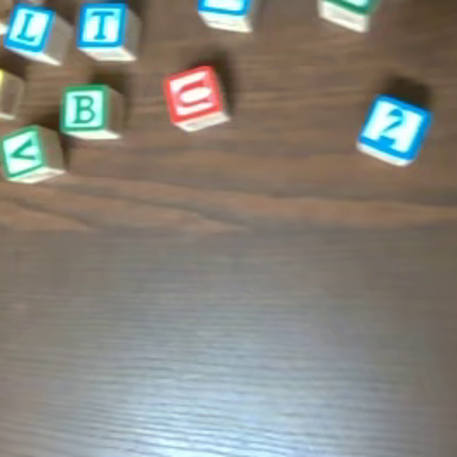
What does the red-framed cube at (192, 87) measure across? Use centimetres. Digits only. 3.5
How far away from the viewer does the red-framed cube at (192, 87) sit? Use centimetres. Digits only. 34.3
